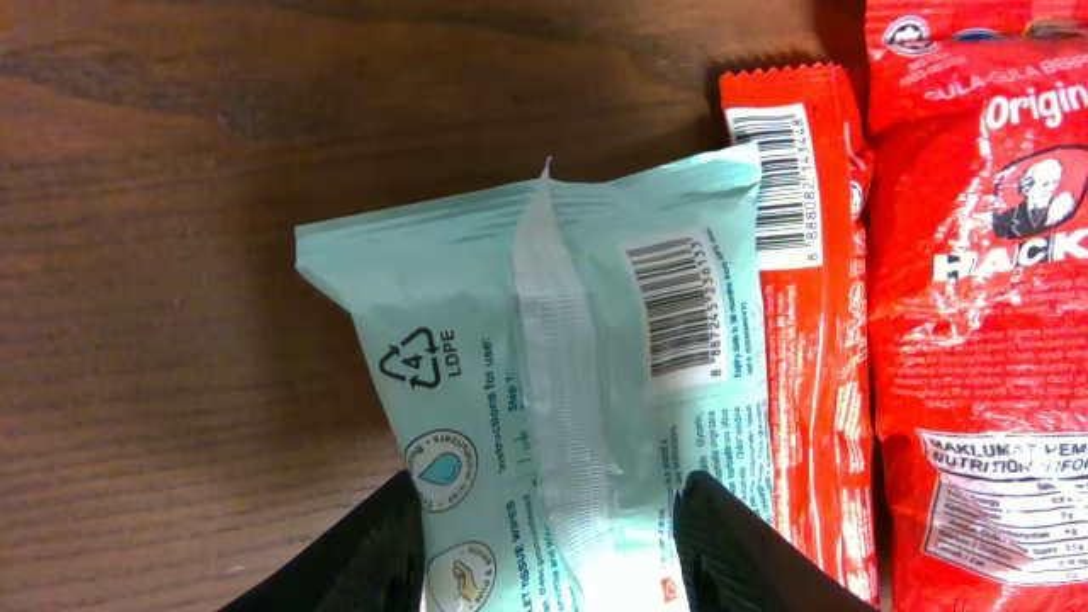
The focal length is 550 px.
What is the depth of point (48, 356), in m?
0.10
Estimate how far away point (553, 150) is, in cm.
11.2
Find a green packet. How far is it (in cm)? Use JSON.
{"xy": [549, 298], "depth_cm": 9.1}
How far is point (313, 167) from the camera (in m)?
0.10
